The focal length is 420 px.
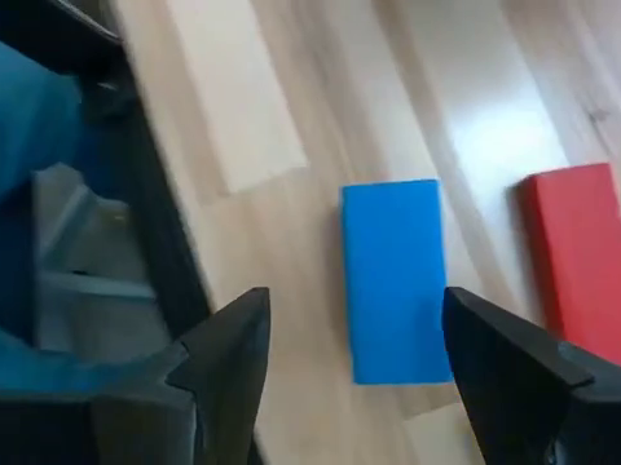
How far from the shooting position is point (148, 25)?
0.174 metres

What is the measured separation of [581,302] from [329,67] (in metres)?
0.120

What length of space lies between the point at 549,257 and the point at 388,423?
8.1cm

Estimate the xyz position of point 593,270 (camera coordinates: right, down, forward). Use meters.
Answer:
(0.090, 0.012, 0.131)

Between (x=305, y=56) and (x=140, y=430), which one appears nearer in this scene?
(x=140, y=430)

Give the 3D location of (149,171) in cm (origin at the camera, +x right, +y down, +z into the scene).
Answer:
(-6.5, -2.5, 17.1)

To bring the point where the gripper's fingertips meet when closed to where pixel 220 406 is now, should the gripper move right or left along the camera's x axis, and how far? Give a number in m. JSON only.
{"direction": "left", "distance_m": 0.026}

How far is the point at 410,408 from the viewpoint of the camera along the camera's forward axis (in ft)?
0.496

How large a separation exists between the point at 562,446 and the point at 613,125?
129 millimetres

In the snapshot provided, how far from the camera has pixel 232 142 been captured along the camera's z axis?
6.54 inches

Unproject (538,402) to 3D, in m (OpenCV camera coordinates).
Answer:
(0.036, 0.027, 0.065)

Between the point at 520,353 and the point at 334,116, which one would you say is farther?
the point at 334,116

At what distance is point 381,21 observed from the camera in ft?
0.521

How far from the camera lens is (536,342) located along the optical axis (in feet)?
0.237

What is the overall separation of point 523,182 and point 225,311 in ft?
0.374

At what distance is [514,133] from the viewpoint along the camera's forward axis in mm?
149

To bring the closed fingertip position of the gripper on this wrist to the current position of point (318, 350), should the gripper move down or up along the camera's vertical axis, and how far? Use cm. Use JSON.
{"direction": "down", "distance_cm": 2.6}

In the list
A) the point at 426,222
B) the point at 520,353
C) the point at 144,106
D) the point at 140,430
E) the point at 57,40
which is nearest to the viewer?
the point at 140,430

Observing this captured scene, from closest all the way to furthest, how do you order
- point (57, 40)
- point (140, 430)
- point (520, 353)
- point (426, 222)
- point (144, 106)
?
1. point (140, 430)
2. point (520, 353)
3. point (426, 222)
4. point (57, 40)
5. point (144, 106)

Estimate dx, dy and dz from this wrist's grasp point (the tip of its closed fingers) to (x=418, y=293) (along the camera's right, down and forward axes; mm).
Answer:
(21, 0, 17)

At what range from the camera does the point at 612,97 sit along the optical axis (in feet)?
0.475

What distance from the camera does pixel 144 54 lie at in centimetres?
17.3

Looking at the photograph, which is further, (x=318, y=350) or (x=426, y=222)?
(x=318, y=350)

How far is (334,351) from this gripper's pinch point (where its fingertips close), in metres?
0.054

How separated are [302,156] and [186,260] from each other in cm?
6.1

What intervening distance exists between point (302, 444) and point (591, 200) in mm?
132

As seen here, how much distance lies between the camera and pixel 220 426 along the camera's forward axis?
0.227 ft
